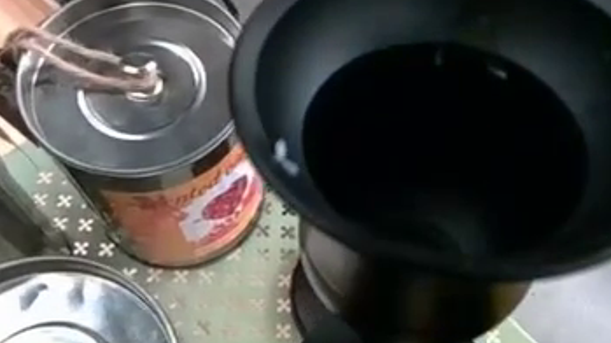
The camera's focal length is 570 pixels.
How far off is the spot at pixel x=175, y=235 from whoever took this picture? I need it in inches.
I'd estimate 8 inches.
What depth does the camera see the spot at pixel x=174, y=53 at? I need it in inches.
Maybe 8 inches.
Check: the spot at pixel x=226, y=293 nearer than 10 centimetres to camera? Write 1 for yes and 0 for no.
0
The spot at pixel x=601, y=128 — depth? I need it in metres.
Somewhere near 0.07 metres.
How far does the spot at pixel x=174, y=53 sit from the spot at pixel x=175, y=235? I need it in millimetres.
roughly 65 millimetres
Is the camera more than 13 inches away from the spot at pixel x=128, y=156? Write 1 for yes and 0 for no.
0
